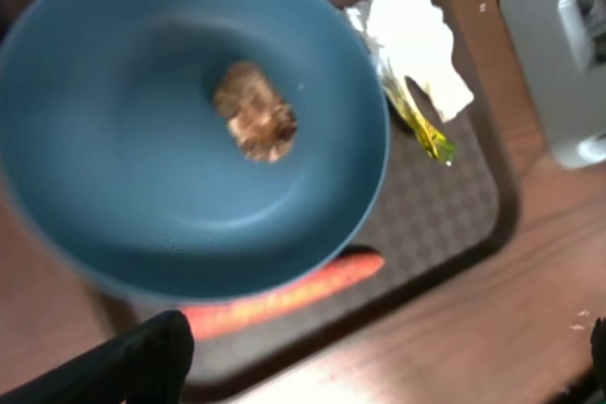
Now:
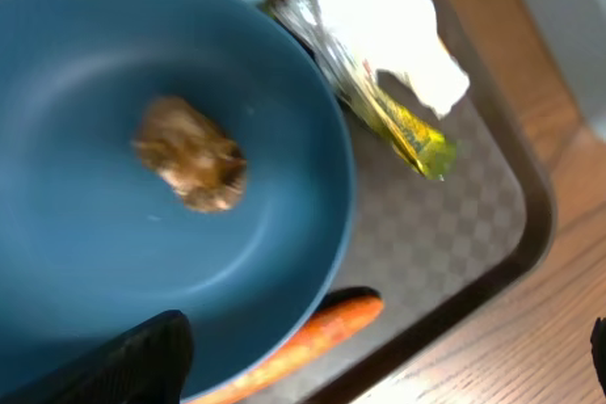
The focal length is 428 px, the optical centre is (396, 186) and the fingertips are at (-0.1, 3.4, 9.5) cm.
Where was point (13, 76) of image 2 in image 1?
[132, 18]
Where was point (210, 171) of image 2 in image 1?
[266, 126]
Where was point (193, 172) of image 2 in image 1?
[252, 124]
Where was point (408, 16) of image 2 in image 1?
[433, 42]
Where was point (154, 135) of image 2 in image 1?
[235, 88]
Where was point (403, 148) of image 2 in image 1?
[423, 136]
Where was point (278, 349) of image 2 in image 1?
[305, 279]
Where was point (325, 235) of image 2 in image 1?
[356, 192]
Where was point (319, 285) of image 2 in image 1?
[347, 233]
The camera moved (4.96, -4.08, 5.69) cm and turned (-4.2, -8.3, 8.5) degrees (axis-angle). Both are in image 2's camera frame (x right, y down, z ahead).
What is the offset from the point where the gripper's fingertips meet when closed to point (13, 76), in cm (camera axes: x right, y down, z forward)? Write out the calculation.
Match in image 1: (132, 18)
Lens distortion: small
Without the rotation = (132, 18) rotated by (4.2, 8.3, -8.5) degrees = (183, 31)
Disparity in x = 183 - 13 = 170 px
Pixels from centre = 183 - 396 = -213 px
Depth = (focal length * move right - pixels from centre * move ahead) / disparity = (428 * 4.96 - (-213) * 5.69) / 170 = (2122.88 - (-1211.97)) / 170 = 3334.85 / 170 = 19.6 cm
Right of the camera: about -17.8 cm
Down from the camera: about -5.1 cm
From the fingertips = (right, down, depth) - fingertips = (-17.8, -5.1, 19.6) - (-0.1, 3.4, 9.5) = (-17.7, -8.5, 10.1) cm
Between the fingers? no
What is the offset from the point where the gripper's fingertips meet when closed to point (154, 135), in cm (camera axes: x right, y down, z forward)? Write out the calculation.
Match in image 1: (235, 88)
Lens distortion: small
Without the rotation = (235, 88) rotated by (4.2, 8.3, -8.5) degrees = (286, 80)
Disparity in x = 286 - 154 = 132 px
Pixels from centre = 286 - 396 = -110 px
Depth = (focal length * move right - pixels from centre * move ahead) / disparity = (428 * 4.96 - (-110) * 5.69) / 132 = (2122.88 - (-625.9)) / 132 = 2748.78 / 132 = 20.8 cm
Right of the camera = (x - centre x) * depth / focal length = (154 - 396) * 20.8 / 428 = -11.8 cm
Down from the camera = (y - centre y) * depth / focal length = (135 - 186) * 20.8 / 428 = -2.5 cm
From the fingertips = (right, down, depth) - fingertips = (-11.8, -2.5, 20.8) - (-0.1, 3.4, 9.5) = (-11.7, -5.9, 11.3) cm
Between the fingers? no
